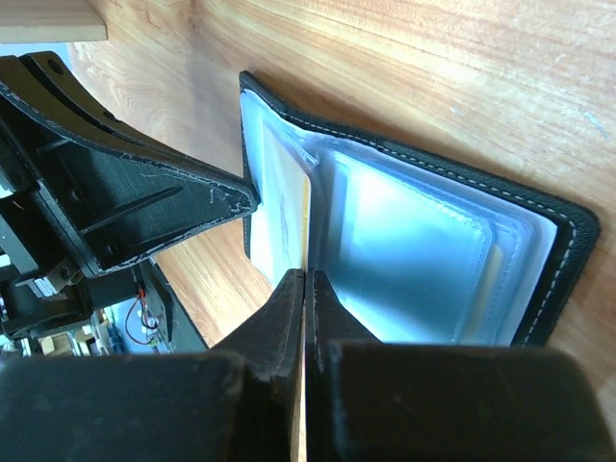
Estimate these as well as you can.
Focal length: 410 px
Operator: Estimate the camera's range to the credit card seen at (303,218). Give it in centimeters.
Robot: 15.5 cm
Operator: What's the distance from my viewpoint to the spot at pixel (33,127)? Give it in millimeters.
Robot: 169 mm
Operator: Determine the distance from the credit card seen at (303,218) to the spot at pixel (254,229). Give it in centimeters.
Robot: 6.1 cm
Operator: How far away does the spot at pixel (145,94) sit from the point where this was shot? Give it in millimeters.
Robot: 323 mm
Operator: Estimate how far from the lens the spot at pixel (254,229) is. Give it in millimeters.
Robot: 211 mm
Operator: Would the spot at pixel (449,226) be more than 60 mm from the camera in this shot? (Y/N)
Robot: Y
